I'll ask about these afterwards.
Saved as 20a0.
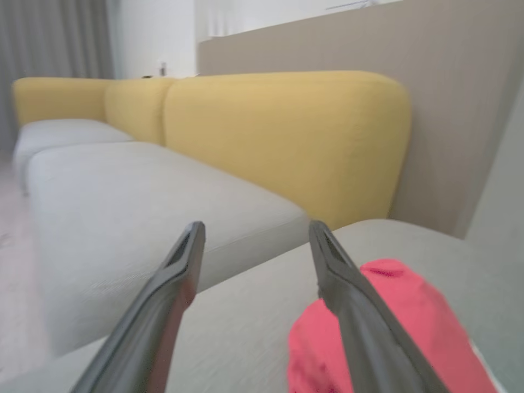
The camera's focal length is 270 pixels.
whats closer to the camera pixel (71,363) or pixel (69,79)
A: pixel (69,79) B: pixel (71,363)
B: pixel (71,363)

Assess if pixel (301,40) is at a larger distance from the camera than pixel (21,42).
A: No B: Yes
A: No

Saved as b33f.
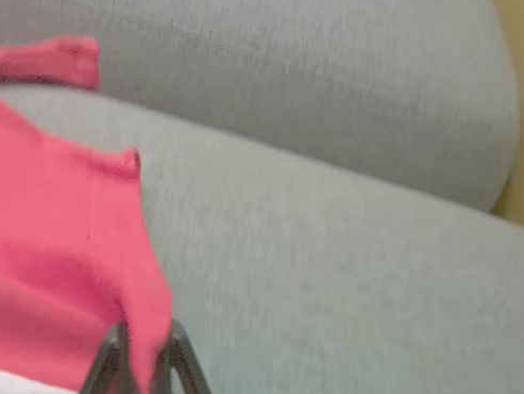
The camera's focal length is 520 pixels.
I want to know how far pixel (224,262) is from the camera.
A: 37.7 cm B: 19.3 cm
B: 19.3 cm

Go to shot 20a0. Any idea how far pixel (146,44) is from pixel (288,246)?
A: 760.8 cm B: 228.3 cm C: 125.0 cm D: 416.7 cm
B: 228.3 cm

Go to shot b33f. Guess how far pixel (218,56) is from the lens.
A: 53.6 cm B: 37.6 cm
B: 37.6 cm

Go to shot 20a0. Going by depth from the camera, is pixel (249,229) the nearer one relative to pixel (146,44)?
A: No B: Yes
B: Yes

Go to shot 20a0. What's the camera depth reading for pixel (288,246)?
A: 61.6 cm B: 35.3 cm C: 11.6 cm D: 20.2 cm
A: 61.6 cm

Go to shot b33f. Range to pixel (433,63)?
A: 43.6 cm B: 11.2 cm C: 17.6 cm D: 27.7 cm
A: 43.6 cm

